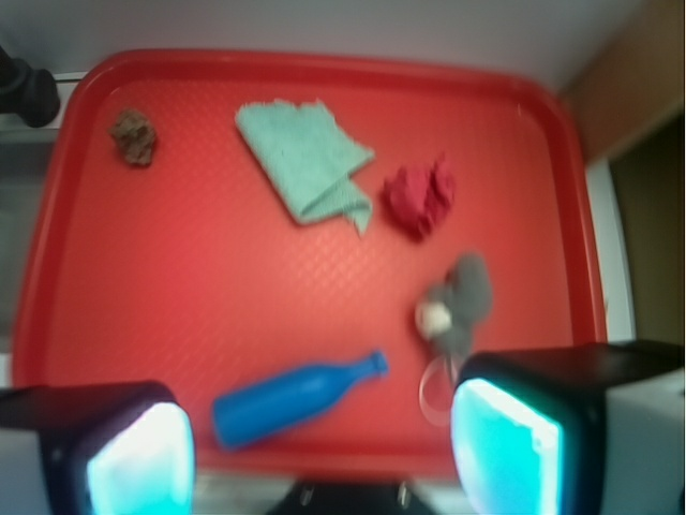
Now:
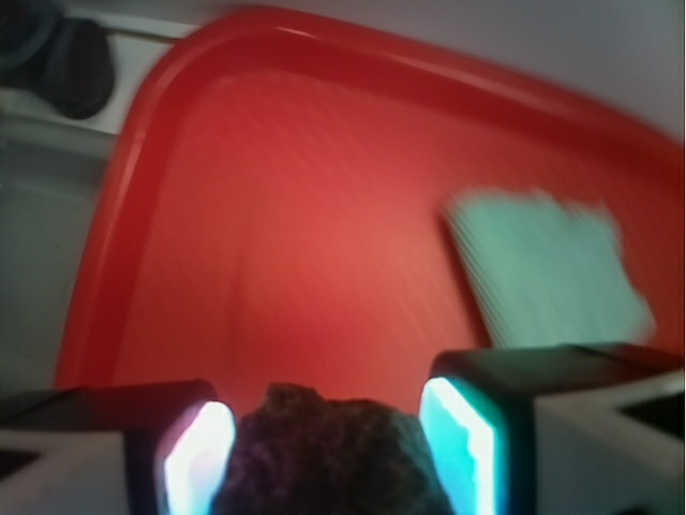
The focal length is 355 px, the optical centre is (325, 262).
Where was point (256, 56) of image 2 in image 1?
[131, 75]
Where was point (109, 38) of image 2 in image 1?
[56, 84]
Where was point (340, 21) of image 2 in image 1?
[169, 50]
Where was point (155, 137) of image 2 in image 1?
[82, 122]
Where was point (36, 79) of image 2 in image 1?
[17, 104]
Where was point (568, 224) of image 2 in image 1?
[308, 121]
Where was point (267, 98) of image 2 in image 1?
[139, 94]
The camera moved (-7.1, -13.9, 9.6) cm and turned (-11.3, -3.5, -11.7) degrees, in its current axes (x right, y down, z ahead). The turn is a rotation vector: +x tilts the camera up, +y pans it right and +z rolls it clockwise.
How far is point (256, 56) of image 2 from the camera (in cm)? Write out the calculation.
Same point in image 1: (131, 75)
Lens distortion: too large to triangulate
Depth by eye ≈ 14.1 cm
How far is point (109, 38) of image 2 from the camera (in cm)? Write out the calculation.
Same point in image 1: (56, 84)
Lens distortion: too large to triangulate
Depth by eye ≈ 14.4 cm
